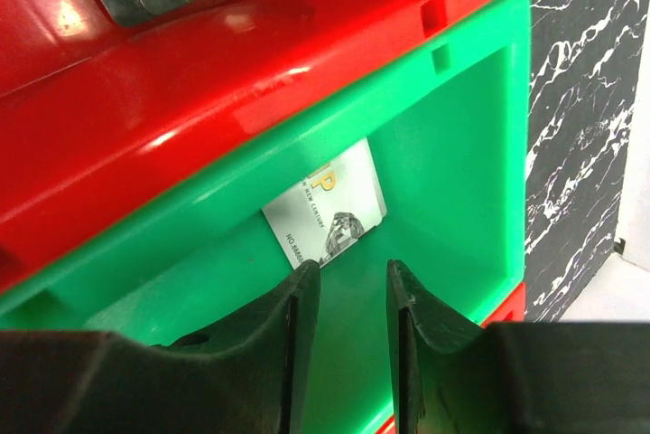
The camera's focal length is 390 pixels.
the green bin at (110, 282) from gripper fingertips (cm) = 9.3
